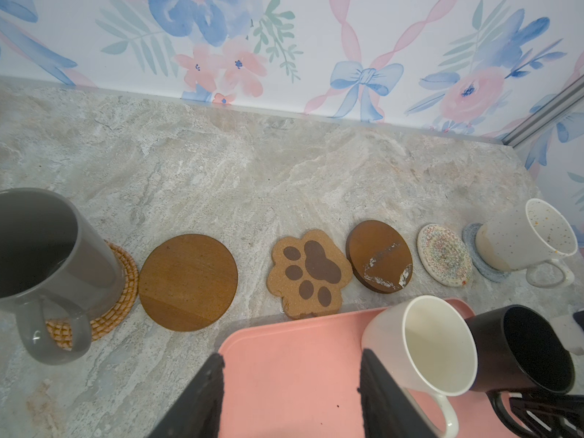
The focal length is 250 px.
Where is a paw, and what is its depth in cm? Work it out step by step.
Location: (309, 277)
Endpoints: (267, 279), (351, 268)
Size in the image = √((351 − 267)² + (279 − 268)²) = 85 px
Physical size ≈ 12.0 cm
Distance = focal length × physical size / size in the image = 250 × 12.0 / 85 = 35.3 cm
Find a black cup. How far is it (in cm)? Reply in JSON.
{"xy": [518, 373], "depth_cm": 24.9}
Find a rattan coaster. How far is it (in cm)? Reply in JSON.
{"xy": [109, 320], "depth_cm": 25.3}
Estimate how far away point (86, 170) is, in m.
0.318
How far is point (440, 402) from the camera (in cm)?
22.0
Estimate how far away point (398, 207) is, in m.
0.425
